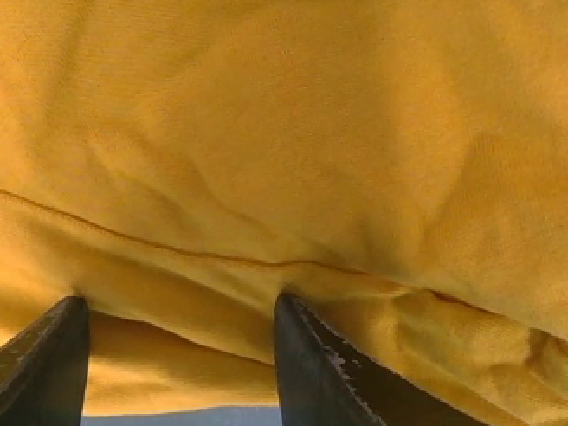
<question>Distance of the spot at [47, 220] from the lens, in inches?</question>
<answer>5.3 inches.</answer>
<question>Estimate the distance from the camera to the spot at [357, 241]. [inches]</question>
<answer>5.3 inches.</answer>
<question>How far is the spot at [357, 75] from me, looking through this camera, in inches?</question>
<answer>4.8 inches.</answer>
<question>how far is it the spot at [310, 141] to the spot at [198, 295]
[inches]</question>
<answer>1.6 inches.</answer>
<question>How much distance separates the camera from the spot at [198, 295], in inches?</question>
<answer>5.6 inches.</answer>
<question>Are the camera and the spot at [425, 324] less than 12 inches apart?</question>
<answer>Yes.</answer>
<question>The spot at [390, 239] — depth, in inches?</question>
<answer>5.2 inches.</answer>
